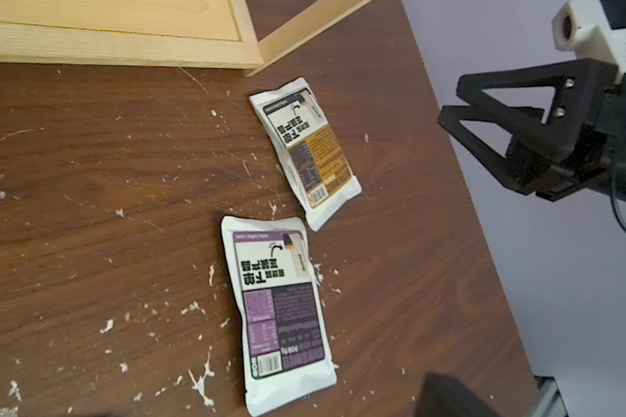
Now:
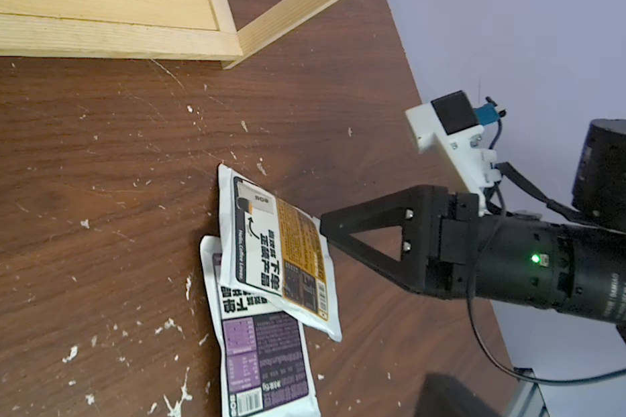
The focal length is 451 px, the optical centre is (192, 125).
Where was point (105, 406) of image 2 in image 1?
[137, 375]
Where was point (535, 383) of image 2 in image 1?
[557, 388]
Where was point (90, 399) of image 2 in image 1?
[123, 367]
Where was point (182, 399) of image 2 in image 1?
[205, 374]
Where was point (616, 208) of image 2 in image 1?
moved
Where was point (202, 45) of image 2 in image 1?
[226, 55]
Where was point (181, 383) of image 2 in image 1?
[204, 360]
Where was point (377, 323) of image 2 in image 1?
[392, 320]
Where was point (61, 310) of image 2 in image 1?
[99, 288]
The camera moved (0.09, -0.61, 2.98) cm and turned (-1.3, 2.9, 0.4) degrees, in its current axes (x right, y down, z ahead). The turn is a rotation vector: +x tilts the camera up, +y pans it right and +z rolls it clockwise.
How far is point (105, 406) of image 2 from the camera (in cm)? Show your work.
In image 1: (137, 375)
Lens distortion: small, but non-square pixels can throw off triangulation
Depth: about 23.6 cm
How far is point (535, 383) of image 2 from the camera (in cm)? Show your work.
In image 1: (557, 388)
Lens distortion: small, but non-square pixels can throw off triangulation
Depth: about 55.8 cm
